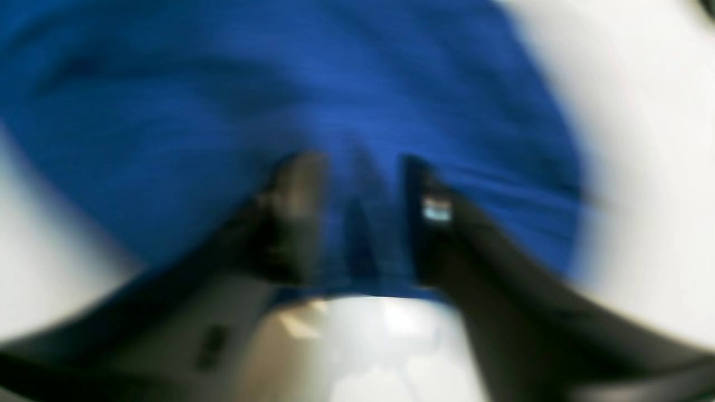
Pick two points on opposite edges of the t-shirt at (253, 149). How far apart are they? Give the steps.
True size ≈ 28.2 cm
Edges: (22, 149), (575, 149)
Size in pixels = 575 − 22 = 553 px
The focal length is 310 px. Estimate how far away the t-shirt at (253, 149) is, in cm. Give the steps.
Depth = focal length × true size ÷ size in pixels = 310 × 28.2 ÷ 553 = 15.8 cm
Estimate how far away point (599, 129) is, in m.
0.198
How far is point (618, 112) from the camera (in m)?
0.200
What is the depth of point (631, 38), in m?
0.200
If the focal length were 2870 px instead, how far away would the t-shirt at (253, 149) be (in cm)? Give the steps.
Depth = focal length × true size ÷ size in pixels = 2870 × 28.2 ÷ 553 = 146.4 cm
